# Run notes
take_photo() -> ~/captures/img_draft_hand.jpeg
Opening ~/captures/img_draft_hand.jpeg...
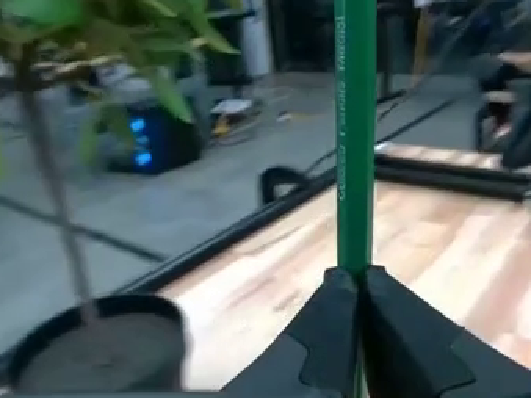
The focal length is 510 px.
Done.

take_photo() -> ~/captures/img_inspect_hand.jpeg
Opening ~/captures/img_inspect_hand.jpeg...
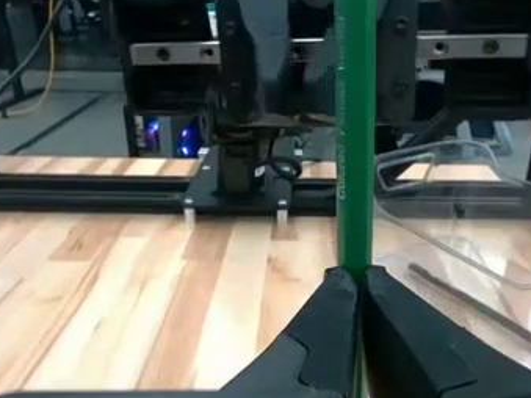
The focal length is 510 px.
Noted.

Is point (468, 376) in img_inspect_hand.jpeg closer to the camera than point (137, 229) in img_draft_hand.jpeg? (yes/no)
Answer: Yes
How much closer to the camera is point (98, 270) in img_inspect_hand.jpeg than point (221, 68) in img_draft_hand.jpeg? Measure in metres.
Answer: 4.41 metres
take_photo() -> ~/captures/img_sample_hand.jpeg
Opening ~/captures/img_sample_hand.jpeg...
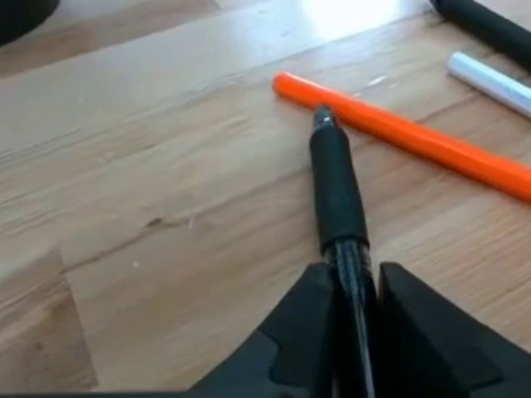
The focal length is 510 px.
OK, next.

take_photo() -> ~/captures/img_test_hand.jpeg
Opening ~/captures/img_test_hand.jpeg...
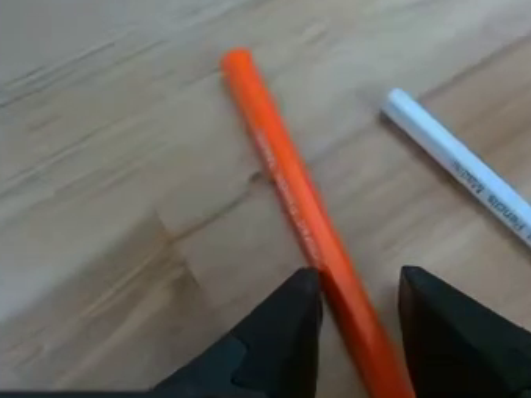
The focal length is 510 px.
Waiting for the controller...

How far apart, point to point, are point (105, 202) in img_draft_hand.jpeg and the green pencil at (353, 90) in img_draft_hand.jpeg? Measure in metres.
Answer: Roughly 3.41 metres
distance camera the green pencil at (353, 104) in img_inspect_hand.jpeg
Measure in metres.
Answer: Roughly 0.10 metres
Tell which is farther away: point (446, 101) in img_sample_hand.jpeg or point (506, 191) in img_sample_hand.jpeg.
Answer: Point (446, 101) in img_sample_hand.jpeg
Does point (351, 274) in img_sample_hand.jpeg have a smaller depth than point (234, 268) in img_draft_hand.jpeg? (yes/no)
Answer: Yes
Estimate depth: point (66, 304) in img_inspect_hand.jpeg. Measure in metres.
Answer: Roughly 0.46 metres
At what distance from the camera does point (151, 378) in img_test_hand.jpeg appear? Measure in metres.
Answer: Roughly 0.11 metres
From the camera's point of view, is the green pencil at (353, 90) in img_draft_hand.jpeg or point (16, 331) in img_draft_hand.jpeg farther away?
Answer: Point (16, 331) in img_draft_hand.jpeg
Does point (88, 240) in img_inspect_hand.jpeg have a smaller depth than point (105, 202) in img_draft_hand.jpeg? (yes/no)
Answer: Yes
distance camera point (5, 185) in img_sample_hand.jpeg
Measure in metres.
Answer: Roughly 0.14 metres
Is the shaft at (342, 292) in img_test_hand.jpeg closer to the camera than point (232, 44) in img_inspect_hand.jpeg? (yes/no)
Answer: Yes
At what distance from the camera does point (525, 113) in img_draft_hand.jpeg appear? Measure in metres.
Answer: Roughly 0.40 metres
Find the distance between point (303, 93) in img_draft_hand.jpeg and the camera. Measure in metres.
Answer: Roughly 5.38 metres
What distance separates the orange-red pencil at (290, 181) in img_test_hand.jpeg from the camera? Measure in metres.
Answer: Roughly 0.12 metres
